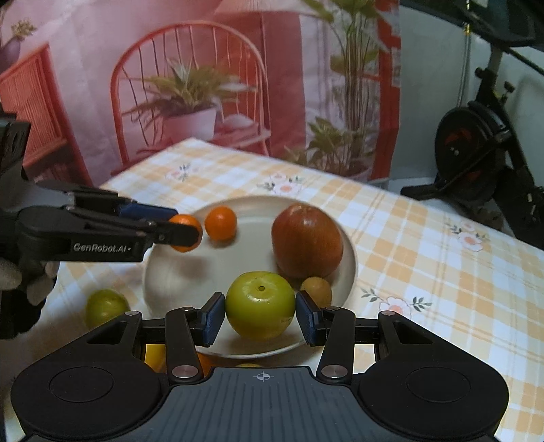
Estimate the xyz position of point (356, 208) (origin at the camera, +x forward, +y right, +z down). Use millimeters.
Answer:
(310, 124, -37)

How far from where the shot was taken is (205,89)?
1.814ft

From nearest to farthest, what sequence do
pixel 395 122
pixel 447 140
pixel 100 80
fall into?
1. pixel 100 80
2. pixel 395 122
3. pixel 447 140

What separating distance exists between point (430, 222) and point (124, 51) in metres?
0.71

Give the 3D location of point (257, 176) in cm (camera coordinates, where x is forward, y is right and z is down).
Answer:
(39.5, -0.4, -9.6)

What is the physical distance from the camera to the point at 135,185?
42.5 centimetres

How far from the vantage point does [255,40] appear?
50.3 centimetres

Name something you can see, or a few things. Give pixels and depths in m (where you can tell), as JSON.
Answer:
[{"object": "red apple", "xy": [306, 241], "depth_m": 0.199}, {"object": "orange", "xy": [184, 219]}, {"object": "worktop", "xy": [425, 258], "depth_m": 0.231}, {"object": "plate", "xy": [350, 269], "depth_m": 0.205}, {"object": "small yellowish fruit", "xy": [318, 291], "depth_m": 0.188}, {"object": "green apple", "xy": [260, 306], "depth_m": 0.130}]

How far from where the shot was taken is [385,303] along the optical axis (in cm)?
20.0

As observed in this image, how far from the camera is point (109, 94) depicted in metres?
0.47

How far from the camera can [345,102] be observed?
0.68 metres

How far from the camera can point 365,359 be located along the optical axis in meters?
0.16

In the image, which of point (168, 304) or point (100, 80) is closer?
point (168, 304)

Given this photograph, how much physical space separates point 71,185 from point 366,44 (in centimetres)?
83.0

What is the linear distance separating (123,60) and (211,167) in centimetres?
38.8

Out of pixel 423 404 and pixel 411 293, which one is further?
pixel 411 293

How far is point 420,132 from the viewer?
109.5 centimetres

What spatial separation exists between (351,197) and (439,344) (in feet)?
0.96
